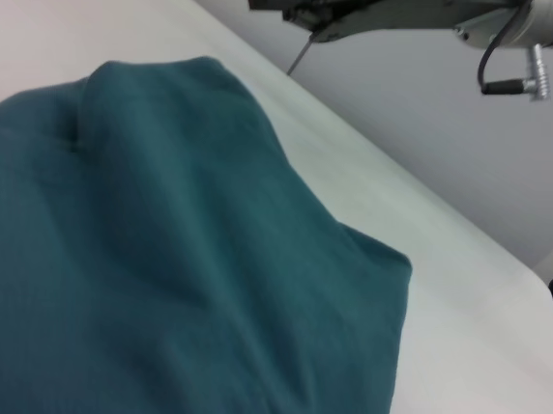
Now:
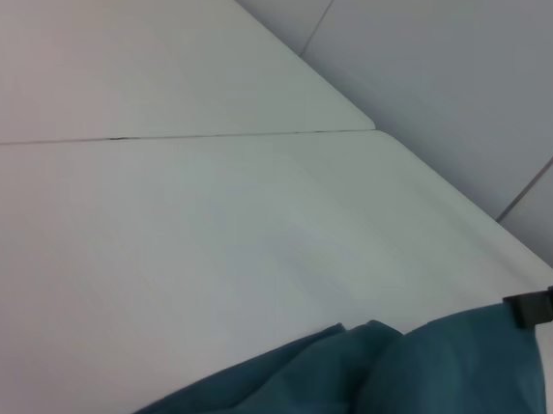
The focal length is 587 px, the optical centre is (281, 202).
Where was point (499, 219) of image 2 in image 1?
[288, 72]
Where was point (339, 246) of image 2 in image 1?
[73, 65]
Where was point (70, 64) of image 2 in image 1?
out of view
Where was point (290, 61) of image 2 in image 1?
out of view
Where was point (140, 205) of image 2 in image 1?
out of view
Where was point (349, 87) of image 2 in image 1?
out of view
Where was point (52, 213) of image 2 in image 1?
out of view
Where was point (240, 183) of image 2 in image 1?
out of view
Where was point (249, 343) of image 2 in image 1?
out of view
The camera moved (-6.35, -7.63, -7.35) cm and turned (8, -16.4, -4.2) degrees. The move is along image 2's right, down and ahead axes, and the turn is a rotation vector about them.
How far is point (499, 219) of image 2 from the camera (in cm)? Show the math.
In image 1: (288, 72)
Lens distortion: small
With the camera's turn undone = (288, 72) rotated by (-8, 16.4, 4.2) degrees = (466, 159)
Shift in y = 159 - 219 = -60 px
Pixels from centre = 159 - 202 = -43 px
Depth = (focal length * move down - pixels from centre * move ahead) / shift = (587 * (-7.63) - (-43) * (-7.35)) / (-60) = (-4478.81 - 316.05) / (-60) = -4794.86 / (-60) = 79.9 cm
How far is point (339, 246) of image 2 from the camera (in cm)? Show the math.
In image 1: (73, 65)
Lens distortion: small
With the camera's turn undone = (73, 65) rotated by (-8, 16.4, 4.2) degrees = (258, 147)
Shift in y = 147 - 246 = -99 px
Pixels from centre = 147 - 202 = -55 px
Depth = (focal length * move down - pixels from centre * move ahead) / shift = (587 * (-7.63) - (-55) * (-7.35)) / (-99) = (-4478.81 - 404.25) / (-99) = -4883.06 / (-99) = 49.3 cm
